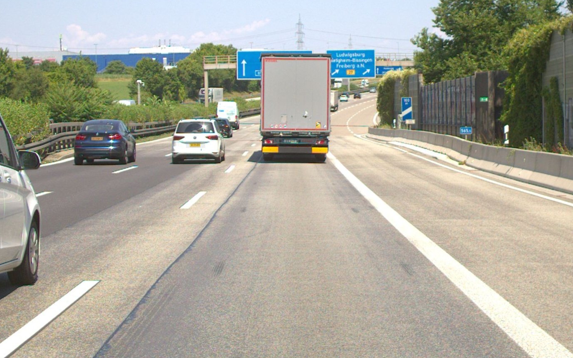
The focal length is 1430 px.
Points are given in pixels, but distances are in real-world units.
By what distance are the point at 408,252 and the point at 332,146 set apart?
3417 cm

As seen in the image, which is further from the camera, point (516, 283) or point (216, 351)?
point (516, 283)

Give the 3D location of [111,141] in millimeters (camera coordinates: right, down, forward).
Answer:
(-6035, -1273, 49372)

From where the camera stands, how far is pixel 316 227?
20.6 metres

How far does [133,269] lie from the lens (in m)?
14.8

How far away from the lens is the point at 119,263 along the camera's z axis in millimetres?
15240

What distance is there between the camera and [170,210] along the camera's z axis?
24304mm

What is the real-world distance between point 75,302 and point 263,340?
246 cm

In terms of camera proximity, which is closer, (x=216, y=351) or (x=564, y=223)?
(x=216, y=351)

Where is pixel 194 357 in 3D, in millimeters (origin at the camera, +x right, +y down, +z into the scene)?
(-590, 1144, 9285)

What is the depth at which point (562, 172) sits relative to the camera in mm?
35325

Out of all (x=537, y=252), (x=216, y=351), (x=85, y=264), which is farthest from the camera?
(x=537, y=252)

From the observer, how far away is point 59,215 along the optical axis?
23004 millimetres

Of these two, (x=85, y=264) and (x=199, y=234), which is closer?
(x=85, y=264)

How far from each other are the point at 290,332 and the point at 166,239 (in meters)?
8.30

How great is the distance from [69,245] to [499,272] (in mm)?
5640

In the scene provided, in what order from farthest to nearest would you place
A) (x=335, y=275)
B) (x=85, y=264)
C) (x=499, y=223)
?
(x=499, y=223), (x=85, y=264), (x=335, y=275)

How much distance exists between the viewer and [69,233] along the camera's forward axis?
19247 millimetres

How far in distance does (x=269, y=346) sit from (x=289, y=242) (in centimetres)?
838

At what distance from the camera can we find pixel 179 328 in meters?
10.5

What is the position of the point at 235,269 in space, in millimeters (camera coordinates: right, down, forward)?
(-525, 930, 14833)

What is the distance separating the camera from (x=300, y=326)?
10676mm

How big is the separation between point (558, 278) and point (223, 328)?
4722 millimetres
